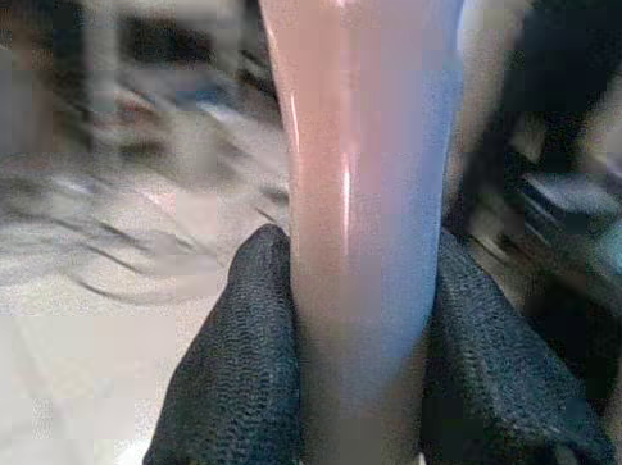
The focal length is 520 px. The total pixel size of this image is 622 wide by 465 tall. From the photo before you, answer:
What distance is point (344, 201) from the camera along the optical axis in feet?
0.212

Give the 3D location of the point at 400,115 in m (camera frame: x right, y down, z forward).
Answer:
(0.011, -0.014, 0.062)

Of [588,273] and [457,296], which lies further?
[588,273]

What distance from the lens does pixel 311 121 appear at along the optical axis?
6.4 cm

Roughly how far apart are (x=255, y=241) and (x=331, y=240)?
0.022m

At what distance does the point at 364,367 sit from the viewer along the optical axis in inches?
2.80

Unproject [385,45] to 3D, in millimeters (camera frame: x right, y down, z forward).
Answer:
(9, -22, 60)

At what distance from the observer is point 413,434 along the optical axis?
79 mm

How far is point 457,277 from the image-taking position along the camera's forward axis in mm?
74

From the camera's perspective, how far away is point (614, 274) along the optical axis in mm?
840

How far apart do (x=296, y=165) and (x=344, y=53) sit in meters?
0.015

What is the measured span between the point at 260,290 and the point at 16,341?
3.599 ft

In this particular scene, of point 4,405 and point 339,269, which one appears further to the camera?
point 4,405

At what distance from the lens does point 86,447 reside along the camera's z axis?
0.851 meters

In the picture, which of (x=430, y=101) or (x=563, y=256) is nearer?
(x=430, y=101)

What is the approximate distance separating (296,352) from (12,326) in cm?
113.4

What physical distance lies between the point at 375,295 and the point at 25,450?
0.957 m

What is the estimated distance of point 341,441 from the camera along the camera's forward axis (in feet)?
0.252

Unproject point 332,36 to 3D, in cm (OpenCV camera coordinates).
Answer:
(0.3, -2.3, 6.0)

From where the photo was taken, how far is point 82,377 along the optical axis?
3.130 feet

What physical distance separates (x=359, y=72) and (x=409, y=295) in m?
0.029
